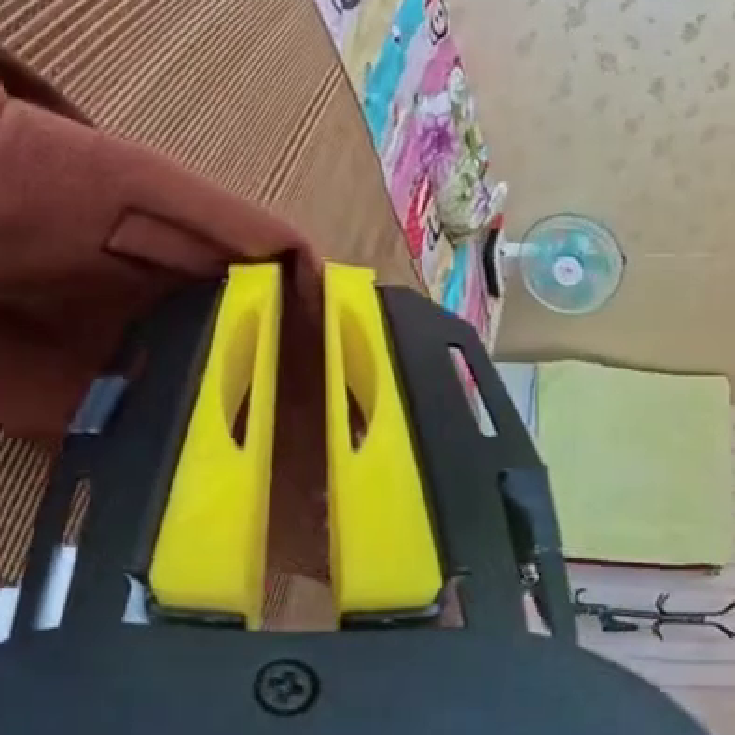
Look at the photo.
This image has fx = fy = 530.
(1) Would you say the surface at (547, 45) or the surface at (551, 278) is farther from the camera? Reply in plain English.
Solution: The surface at (551, 278) is further away.
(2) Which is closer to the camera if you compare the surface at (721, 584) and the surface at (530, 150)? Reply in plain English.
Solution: It looks like the surface at (530, 150) is nearer.
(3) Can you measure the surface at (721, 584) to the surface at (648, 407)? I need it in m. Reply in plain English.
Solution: It comes to 0.91 meters.
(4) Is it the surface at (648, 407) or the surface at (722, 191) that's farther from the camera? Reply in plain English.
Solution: The surface at (648, 407), by depth.
